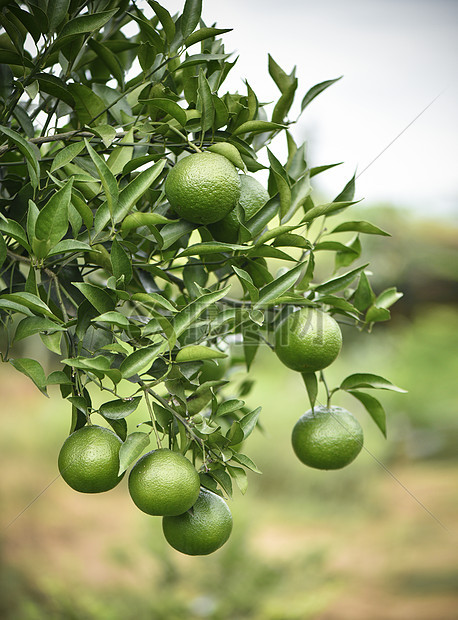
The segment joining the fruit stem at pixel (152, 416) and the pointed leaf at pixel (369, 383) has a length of 0.25 m.
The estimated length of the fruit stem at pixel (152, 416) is 0.05 m.
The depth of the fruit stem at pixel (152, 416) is 0.68 m.
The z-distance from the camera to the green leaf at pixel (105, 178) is 0.66 m.
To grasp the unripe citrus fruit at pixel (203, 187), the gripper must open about 0.06 m.
